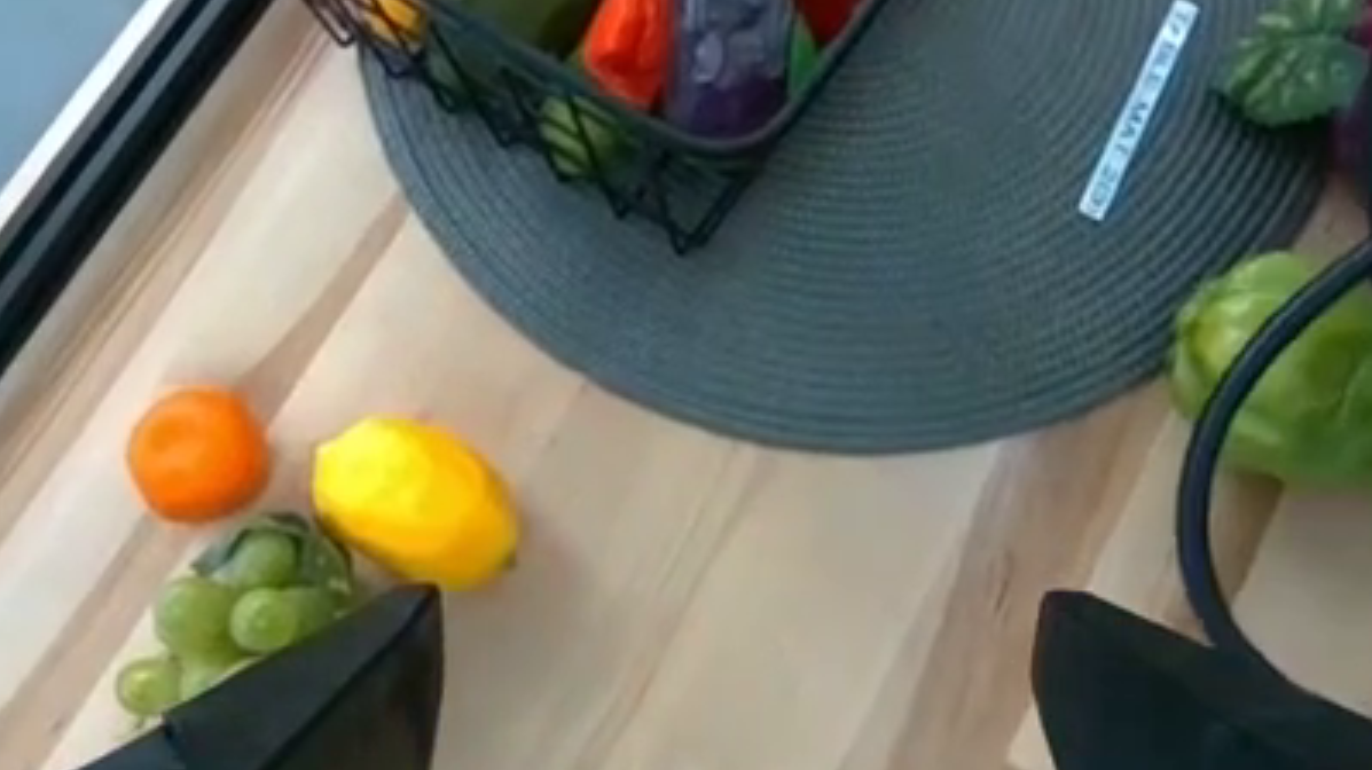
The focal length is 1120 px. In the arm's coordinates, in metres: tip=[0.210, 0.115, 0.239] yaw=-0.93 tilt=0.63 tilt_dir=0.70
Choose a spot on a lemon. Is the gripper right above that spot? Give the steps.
Lemon: pixel (414, 496)
Spot straight below the gripper: (731, 733)
Gap right in the image ~ -0.093 m
Gap up in the image ~ 0.067 m
Image right, in the arm's axes = (cos(yaw), sin(yaw)) = (cos(-0.93), sin(-0.93)) = (0.598, -0.802)
Image up, in the arm's axes = (-sin(yaw), cos(yaw)) = (0.802, 0.598)
Move = gap right * image right + gap up * image up = -0.093 * (0.598, -0.802) + 0.067 * (0.802, 0.598) = (-0.002, 0.115) m
New position = tip + move = (0.210, 0.115) + (-0.002, 0.115) = (0.208, 0.230) m
Length of the move = sqrt((-0.002)**2 + 0.115**2) = 0.115 m
Lined up (within 0.02 m)? 0.115 >= 0.02, so no
